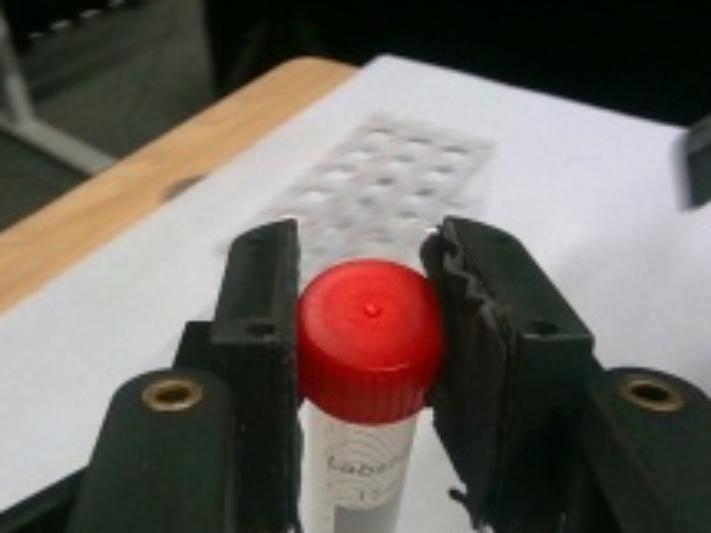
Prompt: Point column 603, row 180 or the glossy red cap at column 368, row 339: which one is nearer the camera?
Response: glossy red cap at column 368, row 339

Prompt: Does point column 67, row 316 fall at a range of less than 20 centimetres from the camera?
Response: no

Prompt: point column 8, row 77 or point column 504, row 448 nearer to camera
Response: point column 504, row 448

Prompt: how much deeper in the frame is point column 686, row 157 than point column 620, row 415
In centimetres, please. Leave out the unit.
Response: 15.9

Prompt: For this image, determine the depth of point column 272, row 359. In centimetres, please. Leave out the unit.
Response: 7.5

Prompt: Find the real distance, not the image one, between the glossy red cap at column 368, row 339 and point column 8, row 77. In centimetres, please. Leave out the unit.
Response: 185.7

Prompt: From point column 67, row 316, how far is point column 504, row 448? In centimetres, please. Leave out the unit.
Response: 37.9

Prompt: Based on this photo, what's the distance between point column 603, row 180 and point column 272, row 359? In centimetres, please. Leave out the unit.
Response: 48.3

